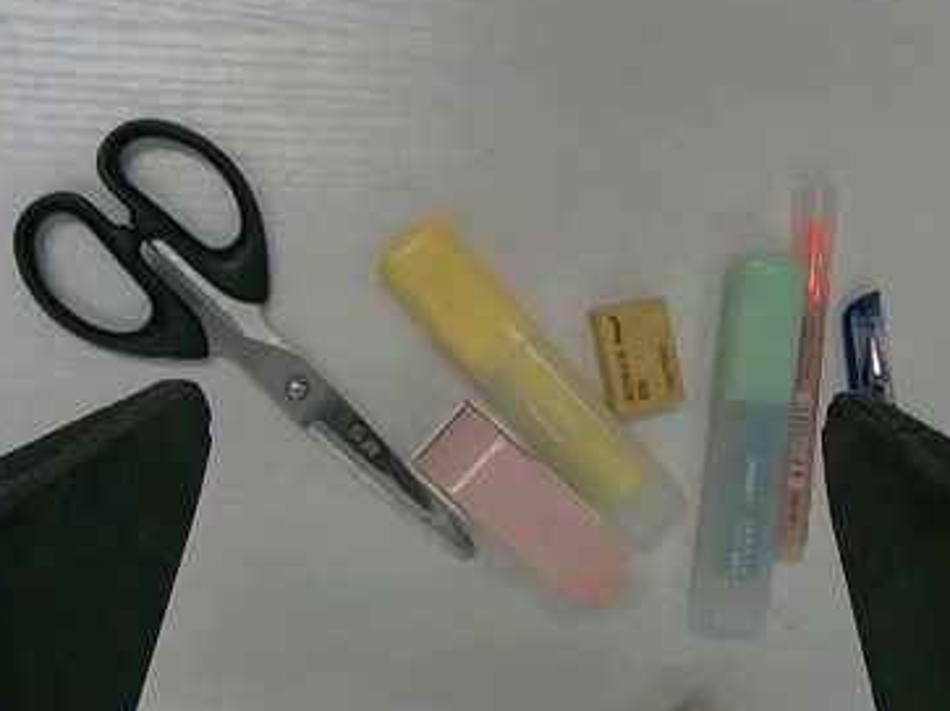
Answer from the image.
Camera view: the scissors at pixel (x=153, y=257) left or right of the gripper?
left
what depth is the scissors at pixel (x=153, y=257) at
28.3 centimeters
